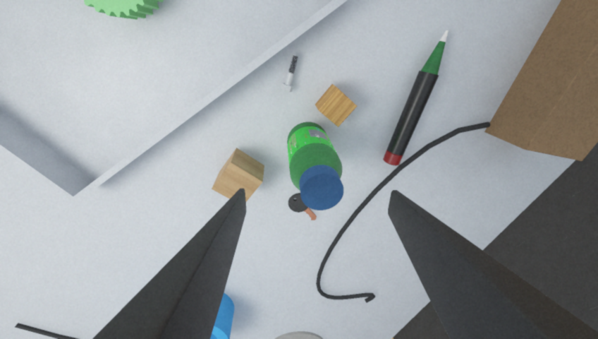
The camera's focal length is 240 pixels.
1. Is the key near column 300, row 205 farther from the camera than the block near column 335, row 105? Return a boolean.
True
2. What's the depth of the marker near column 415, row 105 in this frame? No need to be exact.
225 millimeters.
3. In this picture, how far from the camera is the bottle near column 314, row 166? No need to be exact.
169 millimeters.
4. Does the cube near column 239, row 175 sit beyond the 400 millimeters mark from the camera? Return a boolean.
False
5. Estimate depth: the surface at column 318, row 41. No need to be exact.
208 millimeters.
